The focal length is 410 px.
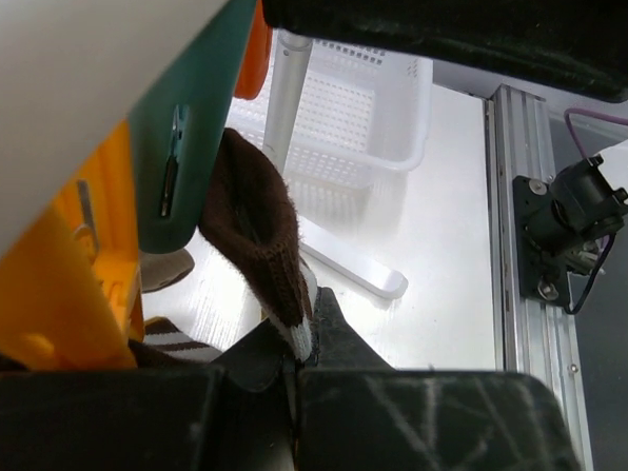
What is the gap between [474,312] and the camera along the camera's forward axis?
0.502 metres

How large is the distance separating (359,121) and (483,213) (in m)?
0.223

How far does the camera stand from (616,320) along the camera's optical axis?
541 mm

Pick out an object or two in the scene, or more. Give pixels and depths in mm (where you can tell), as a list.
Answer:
- teal clip (181, 146)
- brown sock (262, 242)
- white perforated basket (345, 105): 621 mm

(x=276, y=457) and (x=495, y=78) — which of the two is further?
(x=495, y=78)

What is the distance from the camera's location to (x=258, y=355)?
3.25 inches

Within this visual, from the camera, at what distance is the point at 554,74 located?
0.086 meters

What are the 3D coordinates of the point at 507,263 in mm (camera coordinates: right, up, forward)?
(259, -38, 542)

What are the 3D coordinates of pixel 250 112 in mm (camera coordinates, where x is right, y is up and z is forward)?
(-84, 164, 554)

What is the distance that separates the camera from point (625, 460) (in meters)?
0.450

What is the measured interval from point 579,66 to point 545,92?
752 mm

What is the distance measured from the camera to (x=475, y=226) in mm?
569

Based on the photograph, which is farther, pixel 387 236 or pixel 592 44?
pixel 387 236

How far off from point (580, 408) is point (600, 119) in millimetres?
522

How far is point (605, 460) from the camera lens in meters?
0.445

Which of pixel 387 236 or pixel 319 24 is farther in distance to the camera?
pixel 387 236

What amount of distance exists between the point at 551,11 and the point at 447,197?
0.519 metres

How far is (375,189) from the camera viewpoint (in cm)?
56.1
